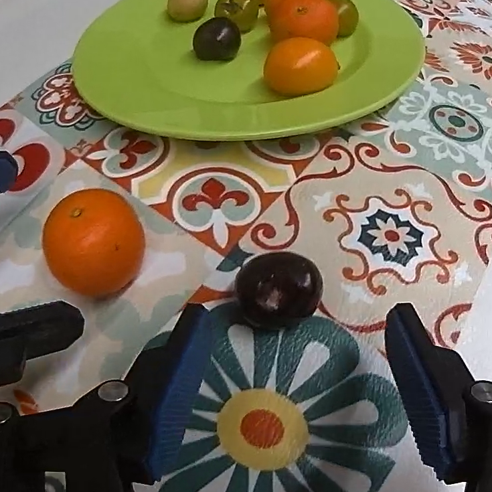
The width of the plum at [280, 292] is 3 centimeters.
